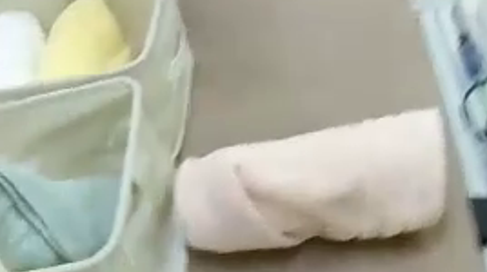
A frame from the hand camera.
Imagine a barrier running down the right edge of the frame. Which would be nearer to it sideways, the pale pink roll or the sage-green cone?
the pale pink roll

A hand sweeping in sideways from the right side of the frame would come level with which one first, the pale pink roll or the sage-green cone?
the pale pink roll

